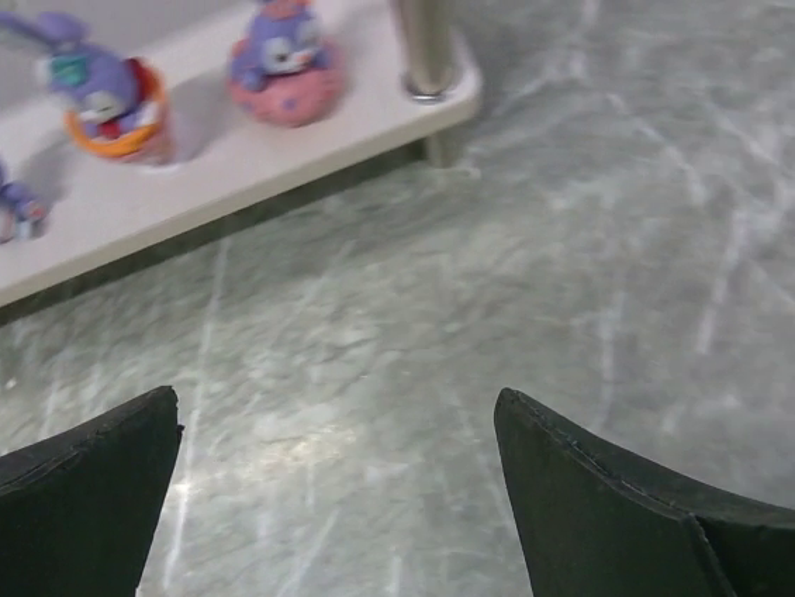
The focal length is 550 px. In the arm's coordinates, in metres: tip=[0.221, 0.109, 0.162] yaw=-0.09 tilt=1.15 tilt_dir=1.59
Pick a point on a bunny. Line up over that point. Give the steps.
Bunny: at (283, 42)
Spot straight below the gripper: (422, 443)
Offset right in the picture ≈ -0.039 m
Offset up in the picture ≈ 0.165 m
Picture right, in the arm's axes = (cos(yaw), sin(yaw)) = (cos(-0.09), sin(-0.09)) = (0.996, -0.090)
Picture up, in the arm's axes = (-sin(yaw), cos(yaw)) = (0.090, 0.996)
Move = offset right × picture right + offset up × picture up = -0.039 × (0.996, -0.090) + 0.165 × (0.090, 0.996) = (-0.024, 0.168) m
New position = tip + move = (0.221, 0.109) + (-0.024, 0.168) = (0.197, 0.277) m
Length of the move = √((-0.024)² + 0.168²) = 0.170 m
Already lined up (within 0.02 m)? 0.170 ≥ 0.02, so no
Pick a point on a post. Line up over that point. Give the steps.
Post: at (424, 59)
Spot straight below the gripper: (422, 443)
Offset right in the picture ≈ 0.019 m
Offset up in the picture ≈ 0.167 m
Picture right, in the arm's axes = (cos(yaw), sin(yaw)) = (cos(-0.09), sin(-0.09)) = (0.996, -0.090)
Picture up, in the arm's axes = (-sin(yaw), cos(yaw)) = (0.090, 0.996)
Move = offset right × picture right + offset up × picture up = 0.019 × (0.996, -0.090) + 0.167 × (0.090, 0.996) = (0.034, 0.165) m
New position = tip + move = (0.221, 0.109) + (0.034, 0.165) = (0.255, 0.274) m
Length of the move = √(0.034² + 0.165²) = 0.168 m
Already lined up (within 0.02 m)? 0.168 ≥ 0.02, so no
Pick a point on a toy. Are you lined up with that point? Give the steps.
Toy: at (286, 78)
Spot straight below the gripper: (422, 443)
Offset right in the picture ≈ -0.045 m
Offset up in the picture ≈ 0.163 m
Picture right, in the arm's axes = (cos(yaw), sin(yaw)) = (cos(-0.09), sin(-0.09)) = (0.996, -0.090)
Picture up, in the arm's axes = (-sin(yaw), cos(yaw)) = (0.090, 0.996)
Move = offset right × picture right + offset up × picture up = -0.045 × (0.996, -0.090) + 0.163 × (0.090, 0.996) = (-0.030, 0.166) m
New position = tip + move = (0.221, 0.109) + (-0.030, 0.166) = (0.191, 0.275) m
Length of the move = √((-0.030)² + 0.166²) = 0.169 m
Lined up (within 0.02 m)? 0.169 ≥ 0.02, so no
